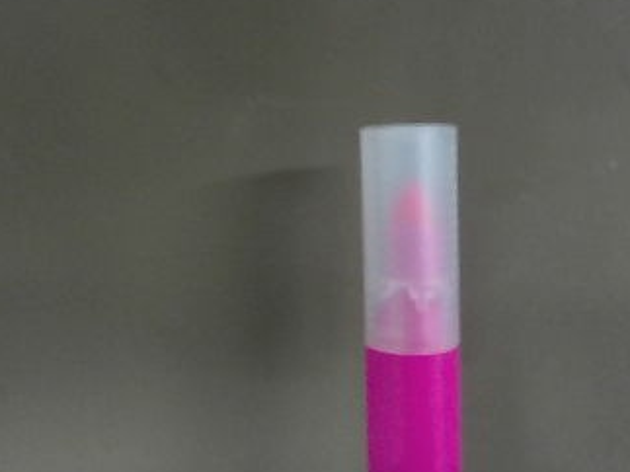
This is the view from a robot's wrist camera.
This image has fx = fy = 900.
Where in the image do you see the pen, and how far from the camera (in centimeters)?
[410, 396], 14.2 cm
